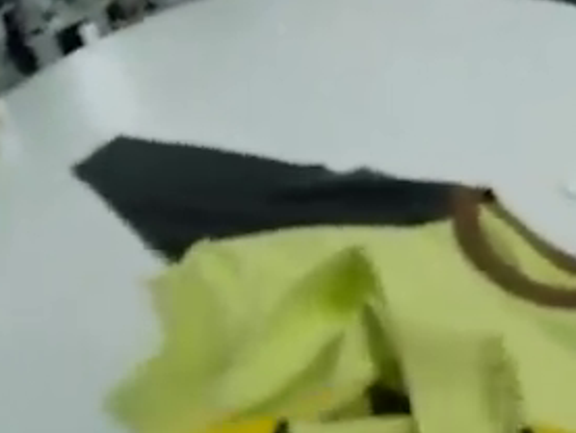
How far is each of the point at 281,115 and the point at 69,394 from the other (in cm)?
35.2

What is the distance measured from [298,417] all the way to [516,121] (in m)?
0.341

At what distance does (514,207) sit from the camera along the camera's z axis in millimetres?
279

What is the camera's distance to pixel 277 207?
1.097 feet

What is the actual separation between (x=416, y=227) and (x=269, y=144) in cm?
20.1

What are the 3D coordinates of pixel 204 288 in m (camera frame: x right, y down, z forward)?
(-0.042, 0.035, 0.212)

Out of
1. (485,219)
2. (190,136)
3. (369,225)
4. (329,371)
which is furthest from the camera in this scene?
(190,136)

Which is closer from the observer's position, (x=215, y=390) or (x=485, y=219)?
(x=215, y=390)

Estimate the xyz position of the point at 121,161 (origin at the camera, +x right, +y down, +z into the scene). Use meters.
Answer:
(-0.200, -0.063, 0.488)

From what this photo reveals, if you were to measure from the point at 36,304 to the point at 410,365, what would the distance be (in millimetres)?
320

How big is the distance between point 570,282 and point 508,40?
0.485 m

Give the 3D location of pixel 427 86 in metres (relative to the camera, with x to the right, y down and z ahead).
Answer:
(0.154, -0.150, 0.462)

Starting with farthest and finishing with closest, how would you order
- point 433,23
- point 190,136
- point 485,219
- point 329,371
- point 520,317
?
point 433,23, point 190,136, point 485,219, point 520,317, point 329,371

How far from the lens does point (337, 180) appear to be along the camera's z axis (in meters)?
0.336

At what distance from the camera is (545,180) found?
292mm

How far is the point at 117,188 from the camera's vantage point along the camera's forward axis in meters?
0.439

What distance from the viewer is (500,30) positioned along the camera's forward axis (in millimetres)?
598

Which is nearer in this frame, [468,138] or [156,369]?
[156,369]

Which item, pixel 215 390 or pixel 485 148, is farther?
pixel 485 148

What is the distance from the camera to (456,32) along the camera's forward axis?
2.013 ft

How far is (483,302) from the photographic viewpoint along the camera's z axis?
217 millimetres

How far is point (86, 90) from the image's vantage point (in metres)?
0.830

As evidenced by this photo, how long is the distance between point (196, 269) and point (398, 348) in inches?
4.32
